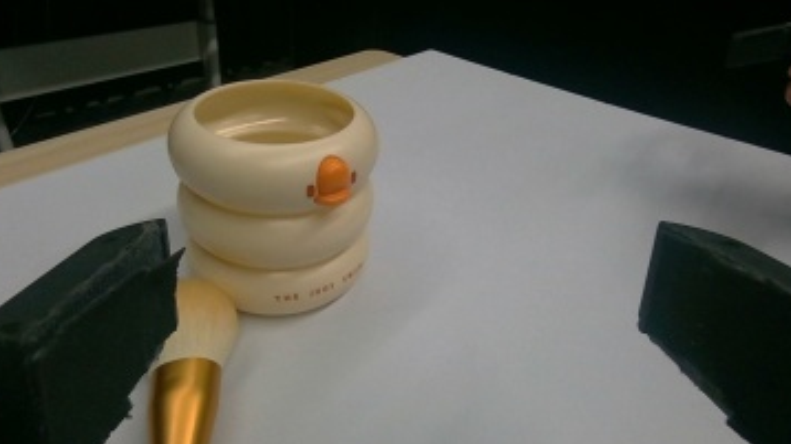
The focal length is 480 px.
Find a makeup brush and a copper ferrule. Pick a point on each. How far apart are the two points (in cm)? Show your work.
Makeup brush: at (199, 343), depth: about 20.7 cm
Copper ferrule: at (186, 378), depth: about 19.5 cm
Offset in the image plane: about 1.1 cm
Depth offset = 20.7 - 19.5 = 1.2 cm
Distance = sqrt(offset in the image plane^2 + depth offset^2) = sqrt(1.1^2 + 1.2^2) = 1.6 cm
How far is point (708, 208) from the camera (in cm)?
39.1
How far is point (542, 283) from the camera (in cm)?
29.9
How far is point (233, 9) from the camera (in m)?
2.285
